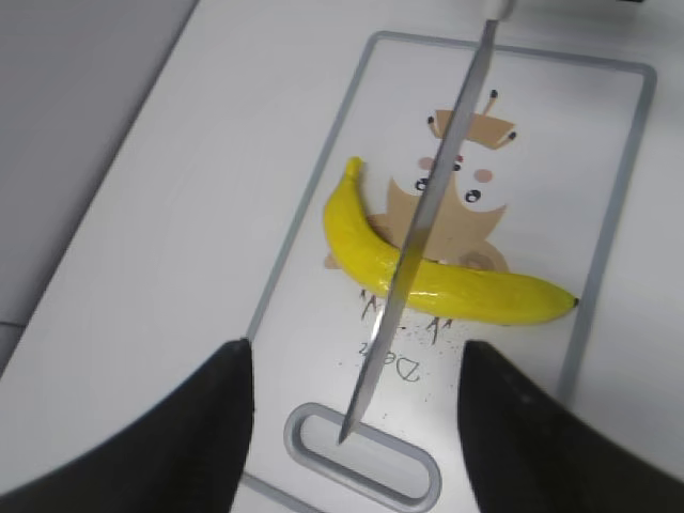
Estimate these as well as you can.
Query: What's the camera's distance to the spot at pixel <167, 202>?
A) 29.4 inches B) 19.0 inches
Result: B)
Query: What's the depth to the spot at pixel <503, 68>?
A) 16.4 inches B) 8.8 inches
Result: A)
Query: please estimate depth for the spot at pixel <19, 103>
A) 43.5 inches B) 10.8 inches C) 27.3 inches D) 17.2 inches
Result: D)
